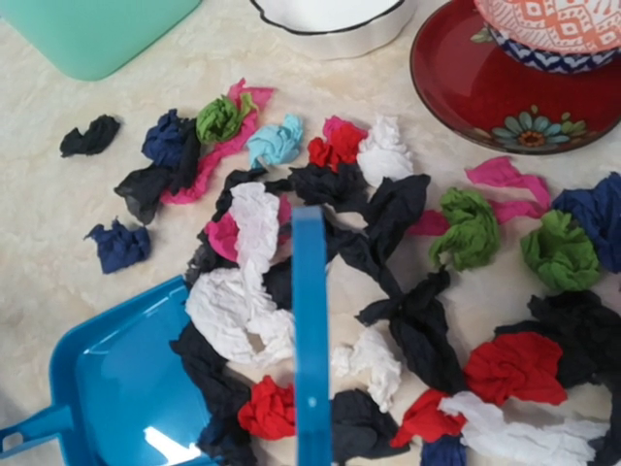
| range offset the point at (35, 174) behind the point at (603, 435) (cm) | 20.4 |
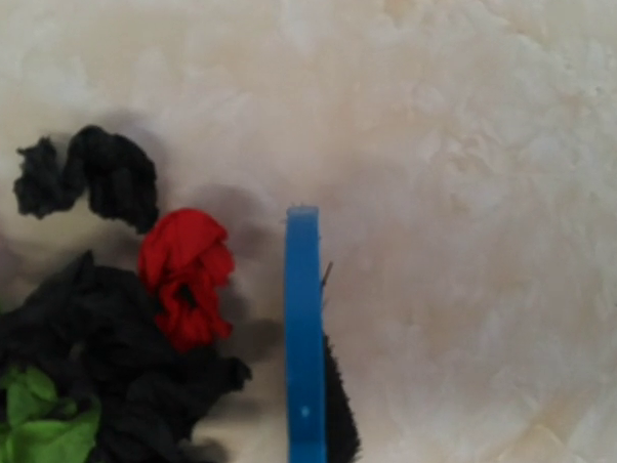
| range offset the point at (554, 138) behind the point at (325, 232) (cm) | 5.5 |
